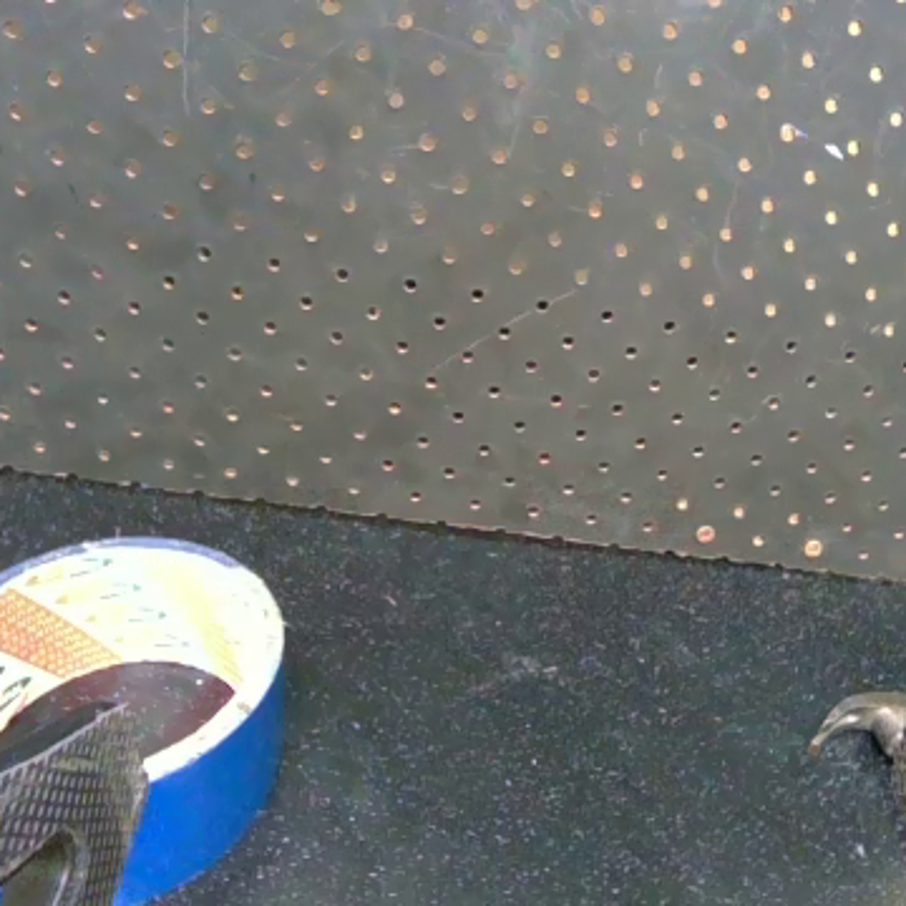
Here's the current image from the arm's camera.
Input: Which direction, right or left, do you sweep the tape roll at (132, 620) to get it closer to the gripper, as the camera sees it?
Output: right
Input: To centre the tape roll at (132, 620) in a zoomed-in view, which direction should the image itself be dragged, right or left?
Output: right
